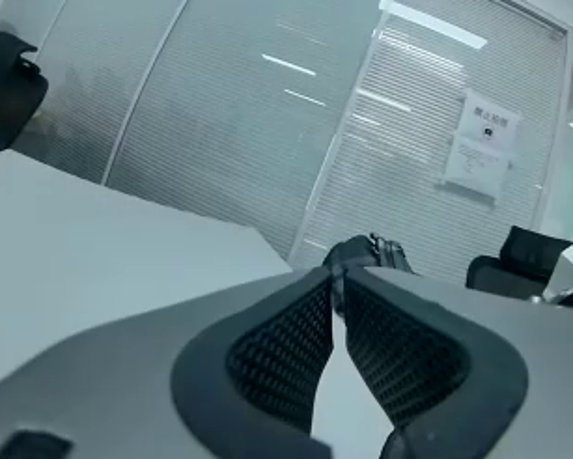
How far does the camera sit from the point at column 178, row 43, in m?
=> 1.235 m
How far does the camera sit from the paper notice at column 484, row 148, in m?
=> 1.077 m
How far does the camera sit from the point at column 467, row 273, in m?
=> 0.931 m
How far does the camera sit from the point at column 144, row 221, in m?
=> 0.841 m
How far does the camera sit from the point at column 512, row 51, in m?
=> 0.945 m
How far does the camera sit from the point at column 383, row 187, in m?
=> 1.200 m
